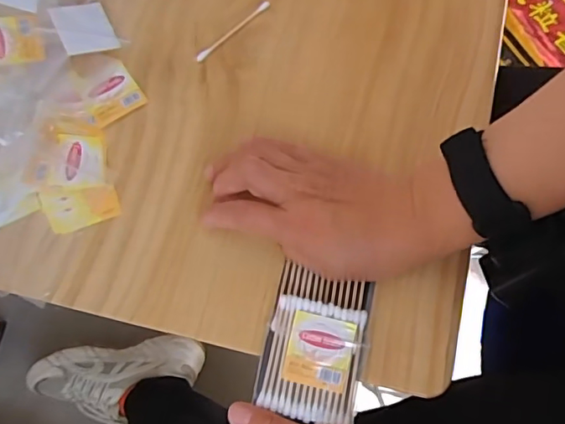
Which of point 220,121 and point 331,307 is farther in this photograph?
point 220,121

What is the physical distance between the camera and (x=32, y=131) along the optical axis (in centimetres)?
35.8

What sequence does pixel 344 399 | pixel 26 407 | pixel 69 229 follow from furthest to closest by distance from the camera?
pixel 26 407 > pixel 69 229 > pixel 344 399

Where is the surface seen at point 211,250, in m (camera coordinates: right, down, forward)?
(-0.047, 0.026, 0.338)

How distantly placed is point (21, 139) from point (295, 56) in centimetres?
20.5

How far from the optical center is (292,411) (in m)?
0.312

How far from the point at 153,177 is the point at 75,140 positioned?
0.067m

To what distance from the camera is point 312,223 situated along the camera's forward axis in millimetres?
306

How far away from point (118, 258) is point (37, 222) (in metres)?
0.066

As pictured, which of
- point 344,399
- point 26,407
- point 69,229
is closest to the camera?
point 344,399

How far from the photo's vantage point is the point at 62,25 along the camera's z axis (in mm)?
379

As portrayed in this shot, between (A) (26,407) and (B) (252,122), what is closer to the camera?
(B) (252,122)

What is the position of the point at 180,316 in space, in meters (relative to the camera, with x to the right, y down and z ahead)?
(-0.065, 0.067, 0.328)

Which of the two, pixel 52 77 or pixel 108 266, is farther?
pixel 52 77

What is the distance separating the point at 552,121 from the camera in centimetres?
24.3

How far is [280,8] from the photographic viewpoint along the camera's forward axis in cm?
40.2

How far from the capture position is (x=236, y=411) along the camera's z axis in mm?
310

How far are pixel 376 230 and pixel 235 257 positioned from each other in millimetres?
96

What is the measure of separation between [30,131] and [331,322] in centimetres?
24.4

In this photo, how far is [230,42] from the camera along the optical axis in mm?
391

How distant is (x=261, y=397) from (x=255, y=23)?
10.72 inches

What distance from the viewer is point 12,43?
0.372 m

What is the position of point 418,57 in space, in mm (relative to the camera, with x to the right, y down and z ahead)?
(105, -119, 399)
